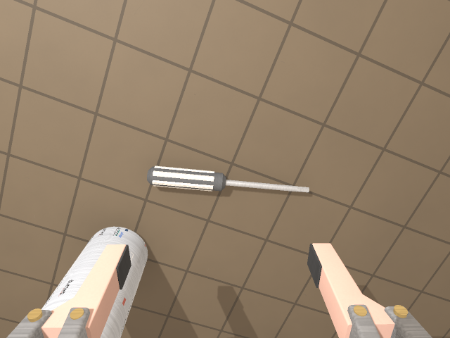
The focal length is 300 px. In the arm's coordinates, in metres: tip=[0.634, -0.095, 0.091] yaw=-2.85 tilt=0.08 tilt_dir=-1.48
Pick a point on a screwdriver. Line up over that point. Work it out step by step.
Screwdriver: pixel (204, 180)
Going straight down, the gripper lands at: (217, 184)
Gap right in the image ≈ -0.010 m
Gap up in the image ≈ 0.002 m
Image right, in the arm's axes = (cos(yaw), sin(yaw)) = (cos(-2.85), sin(-2.85)) = (-0.958, -0.287)
Image up, in the arm's axes = (-sin(yaw), cos(yaw)) = (0.287, -0.958)
Move = gap right × image right + gap up × image up = -0.010 × (-0.958, -0.287) + 0.002 × (0.287, -0.958) = (0.010, 0.001) m
Target = tip + move = (0.634, -0.095) + (0.010, 0.001) = (0.644, -0.094) m
Distance to move = √(0.010² + 0.001²) = 0.010 m
Already lined up (within 0.02 m)? 0.010 < 0.02, so yes
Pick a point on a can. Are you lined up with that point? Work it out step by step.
Can: pixel (87, 264)
Going straight down, the gripper lands at: (217, 184)
Gap right in the image ≈ -0.093 m
Gap up in the image ≈ -0.045 m
Image right, in the arm's axes = (cos(yaw), sin(yaw)) = (cos(-2.85), sin(-2.85)) = (-0.958, -0.287)
Image up, in the arm's axes = (-sin(yaw), cos(yaw)) = (0.287, -0.958)
Move = gap right × image right + gap up × image up = -0.093 × (-0.958, -0.287) + (-0.045) × (0.287, -0.958) = (0.076, 0.070) m
Target = tip + move = (0.634, -0.095) + (0.076, 0.070) = (0.710, -0.025) m
Distance to move = √(0.076² + 0.070²) = 0.103 m
Lined up (within 0.02 m)? 0.103 ≥ 0.02, so no
